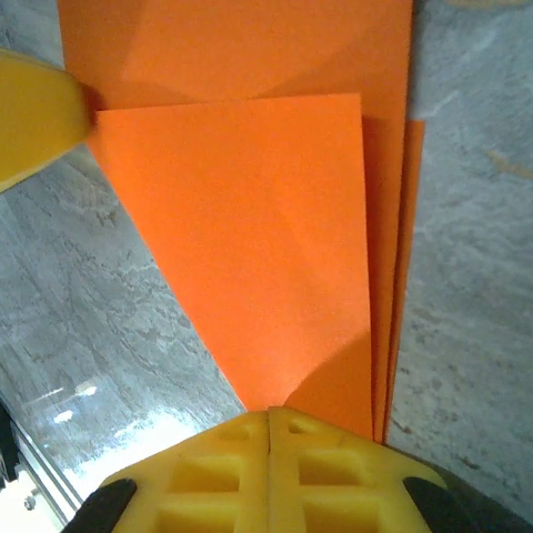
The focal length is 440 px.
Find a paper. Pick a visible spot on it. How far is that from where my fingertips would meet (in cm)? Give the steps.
Where the fingertips would meet: at (270, 431), depth ≈ 9.3 cm
Paper: at (243, 193), depth ≈ 8.0 cm
Ahead = object depth − fingertip depth = 8.0 − 9.3 = -1.3 cm
Right of the fingertips ≈ -0.5 cm
Down from the fingertips ≈ -4.9 cm
Straight-line distance = √(ahead² + right² + down²) = √((-1.3)² + (-0.5)² + (-4.9)²) = 5.1 cm
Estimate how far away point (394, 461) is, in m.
0.068
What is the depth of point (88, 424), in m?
0.189
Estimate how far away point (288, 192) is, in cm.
7.2
